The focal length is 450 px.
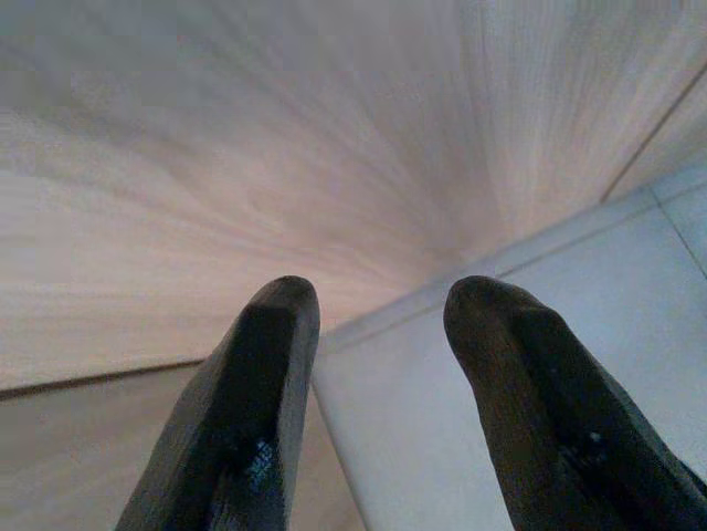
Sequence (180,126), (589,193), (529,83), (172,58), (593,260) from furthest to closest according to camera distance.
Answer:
(593,260) → (589,193) → (529,83) → (180,126) → (172,58)

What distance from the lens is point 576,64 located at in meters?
0.17

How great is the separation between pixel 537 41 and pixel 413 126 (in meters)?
0.05

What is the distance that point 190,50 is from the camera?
9.3 centimetres

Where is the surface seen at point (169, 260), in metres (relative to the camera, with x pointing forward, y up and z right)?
(0.193, 0.002, -0.080)

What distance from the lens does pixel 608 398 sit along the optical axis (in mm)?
61

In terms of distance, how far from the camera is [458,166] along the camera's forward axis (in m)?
0.23

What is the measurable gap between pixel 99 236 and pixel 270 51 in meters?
0.09

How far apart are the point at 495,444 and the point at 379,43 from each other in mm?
98

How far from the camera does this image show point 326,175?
17.4 cm

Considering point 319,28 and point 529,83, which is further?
point 529,83

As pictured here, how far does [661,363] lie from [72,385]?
0.68 m

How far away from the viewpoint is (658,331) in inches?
23.60

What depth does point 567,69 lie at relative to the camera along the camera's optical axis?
173 mm

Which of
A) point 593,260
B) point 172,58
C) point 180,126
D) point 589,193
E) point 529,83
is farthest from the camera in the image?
point 593,260

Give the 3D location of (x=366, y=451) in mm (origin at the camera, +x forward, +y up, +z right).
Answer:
(720, -300, 15)

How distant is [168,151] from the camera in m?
0.12

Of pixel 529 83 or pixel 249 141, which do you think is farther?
pixel 529 83

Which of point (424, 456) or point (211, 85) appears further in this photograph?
point (424, 456)

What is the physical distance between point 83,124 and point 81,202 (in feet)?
0.11

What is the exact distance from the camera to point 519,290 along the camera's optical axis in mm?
90

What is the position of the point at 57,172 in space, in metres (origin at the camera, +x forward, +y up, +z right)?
(0.111, 0.023, -0.074)

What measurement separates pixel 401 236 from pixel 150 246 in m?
0.19
